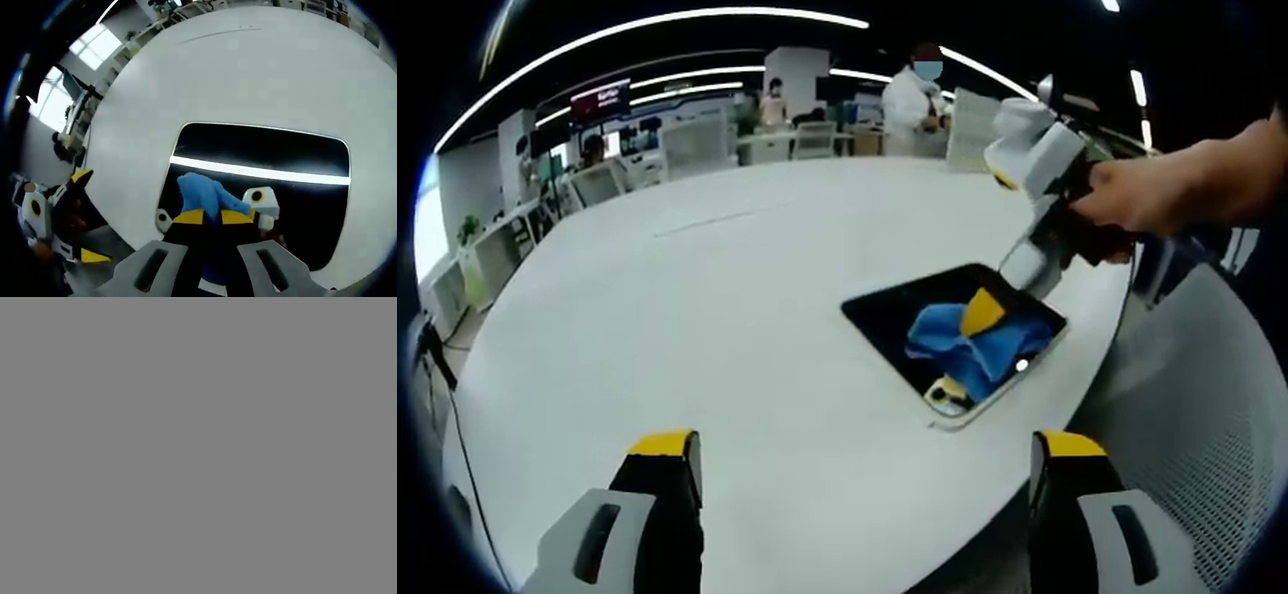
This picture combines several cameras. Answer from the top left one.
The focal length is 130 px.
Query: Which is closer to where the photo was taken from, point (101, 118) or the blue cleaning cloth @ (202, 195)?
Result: blue cleaning cloth @ (202, 195)
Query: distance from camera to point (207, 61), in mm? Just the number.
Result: 237
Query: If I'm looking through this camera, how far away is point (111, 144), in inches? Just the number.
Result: 10.9
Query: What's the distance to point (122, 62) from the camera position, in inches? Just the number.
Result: 112.8
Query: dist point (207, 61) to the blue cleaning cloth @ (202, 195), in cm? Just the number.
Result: 26.8
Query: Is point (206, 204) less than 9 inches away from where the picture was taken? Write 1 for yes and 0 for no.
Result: 1
